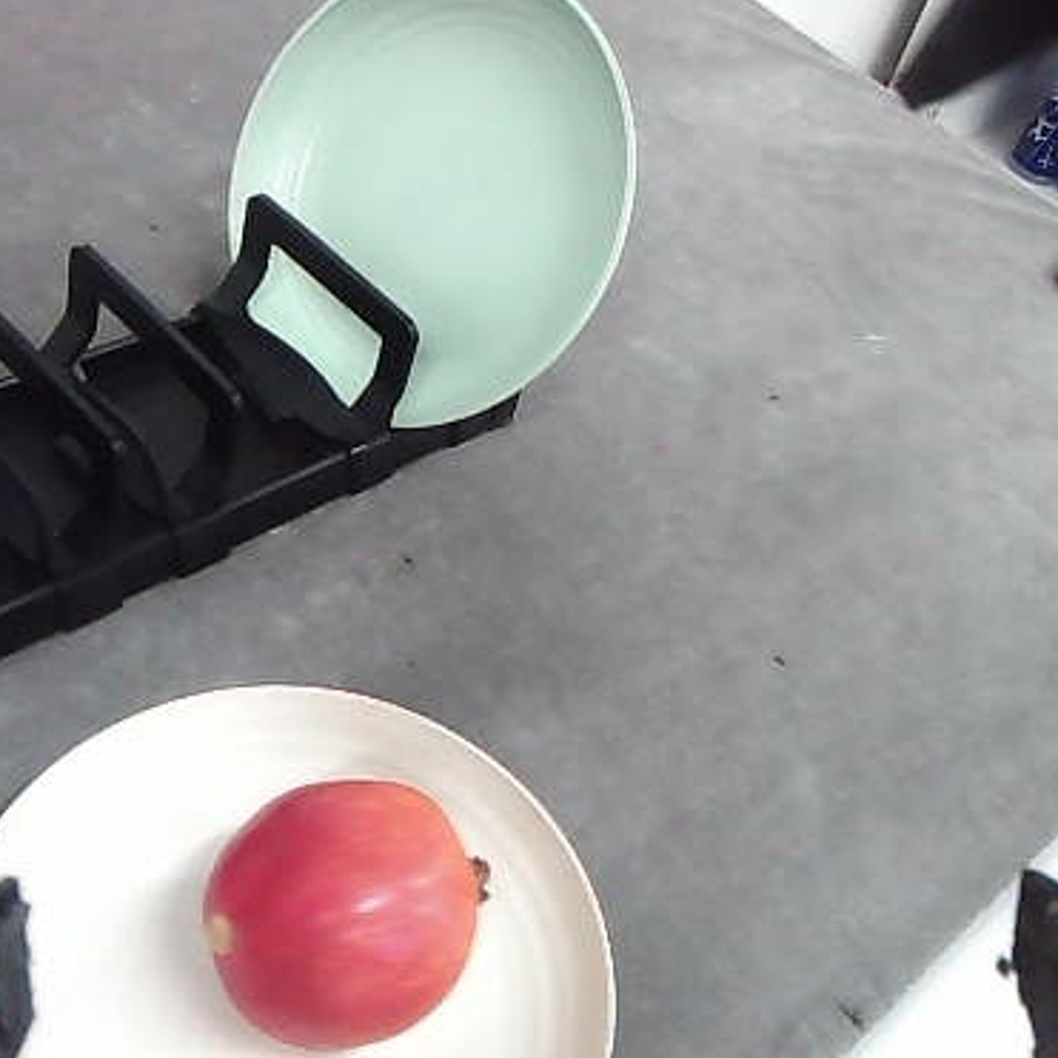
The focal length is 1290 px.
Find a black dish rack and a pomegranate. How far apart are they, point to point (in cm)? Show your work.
Black dish rack: at (124, 460), depth ≈ 45.5 cm
Pomegranate: at (346, 891), depth ≈ 36.2 cm
Offset across the image ≈ 15.9 cm
Depth offset = 45.5 - 36.2 = 9.3 cm
Total distance = sqrt(offset across the image^2 + depth offset^2) = sqrt(15.9^2 + 9.3^2) = 18.4 cm
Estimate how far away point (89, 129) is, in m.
0.701
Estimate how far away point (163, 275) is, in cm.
63.8
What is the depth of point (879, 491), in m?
0.665
